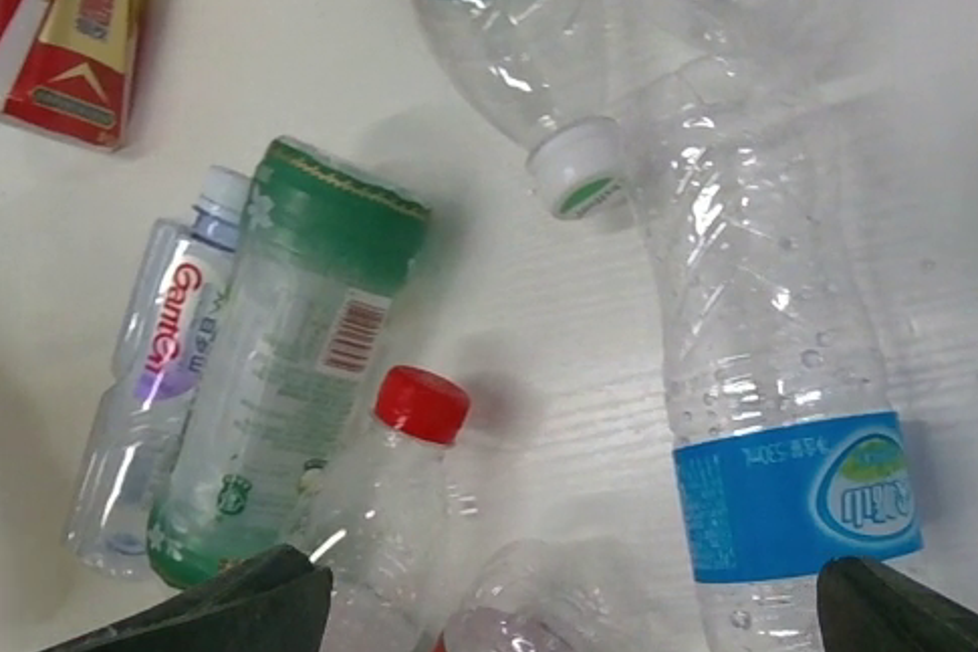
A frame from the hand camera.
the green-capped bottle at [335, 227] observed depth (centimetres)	30.0
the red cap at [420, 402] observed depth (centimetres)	30.0
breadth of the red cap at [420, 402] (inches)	1.2
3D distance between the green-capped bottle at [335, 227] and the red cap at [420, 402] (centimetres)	6.7
